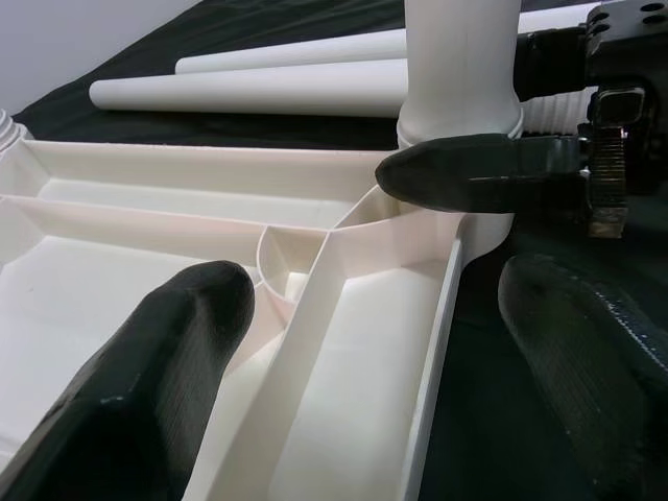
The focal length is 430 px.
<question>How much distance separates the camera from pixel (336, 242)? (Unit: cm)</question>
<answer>about 20.2 centimetres</answer>
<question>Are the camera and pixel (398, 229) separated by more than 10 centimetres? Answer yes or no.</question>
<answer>yes</answer>
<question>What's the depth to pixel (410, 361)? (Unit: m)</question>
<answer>about 0.177 metres</answer>
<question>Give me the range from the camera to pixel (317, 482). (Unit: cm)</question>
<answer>about 15.4 centimetres</answer>
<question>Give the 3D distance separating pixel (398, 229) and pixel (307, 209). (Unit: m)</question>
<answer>about 0.077 metres</answer>
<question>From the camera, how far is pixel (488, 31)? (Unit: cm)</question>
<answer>about 14.1 centimetres</answer>
